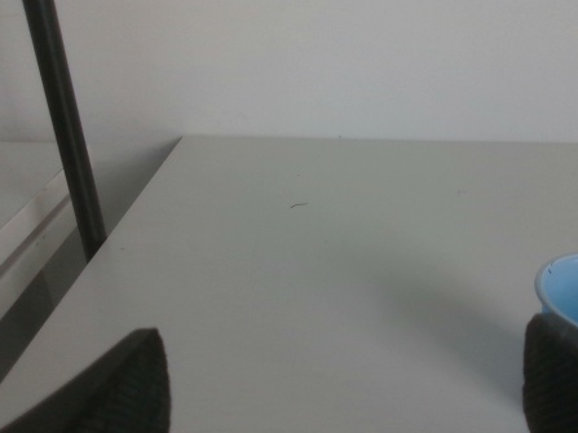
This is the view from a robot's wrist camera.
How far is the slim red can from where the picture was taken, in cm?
slim red can not found
Find the dark vertical pole and give the pixel.
(61, 110)
